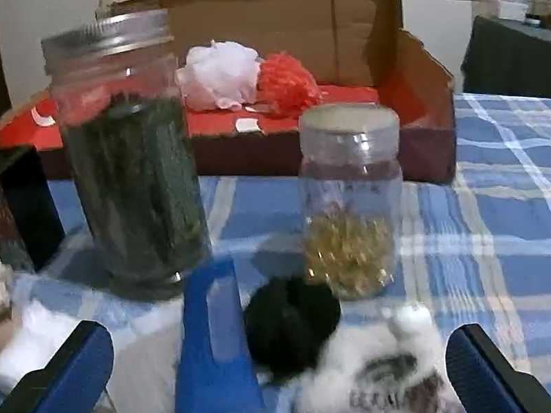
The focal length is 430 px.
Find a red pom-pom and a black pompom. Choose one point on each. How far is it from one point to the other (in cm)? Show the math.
Red pom-pom: pixel (286, 86), depth ≈ 38.7 cm
Black pompom: pixel (293, 317), depth ≈ 14.1 cm
Gap in the image plane ≈ 15.0 cm
Depth gap = 38.7 - 14.1 = 24.6 cm
Distance = sqrt(gap in the image plane^2 + depth gap^2) = sqrt(15.0^2 + 24.6^2) = 28.8 cm
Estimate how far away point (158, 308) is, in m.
0.182
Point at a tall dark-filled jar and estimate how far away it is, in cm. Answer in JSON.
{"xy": [113, 70], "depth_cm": 14.5}
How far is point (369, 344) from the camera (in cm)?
14.6
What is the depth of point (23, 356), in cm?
13.9
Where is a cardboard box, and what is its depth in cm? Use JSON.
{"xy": [340, 23], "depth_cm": 46.0}
